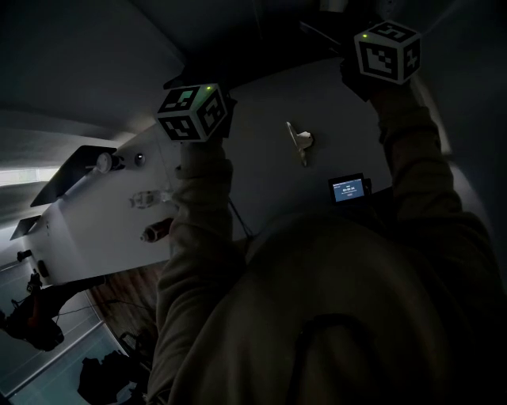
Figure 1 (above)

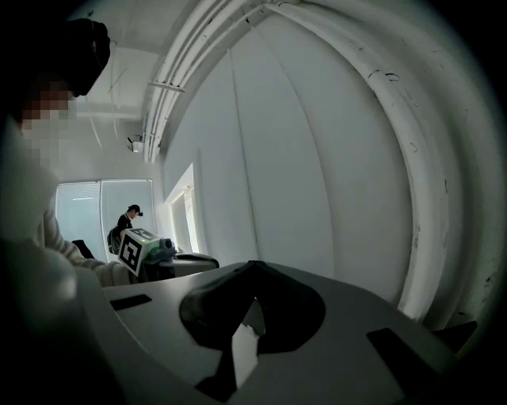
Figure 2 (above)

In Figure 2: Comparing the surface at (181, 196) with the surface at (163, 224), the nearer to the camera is the surface at (181, 196).
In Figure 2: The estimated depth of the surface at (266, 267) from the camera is 9.6 cm.
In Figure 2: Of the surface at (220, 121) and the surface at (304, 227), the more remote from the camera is the surface at (220, 121).
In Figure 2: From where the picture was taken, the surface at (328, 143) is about 30.7 cm away.
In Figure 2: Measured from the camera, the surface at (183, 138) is 123.5 cm away.
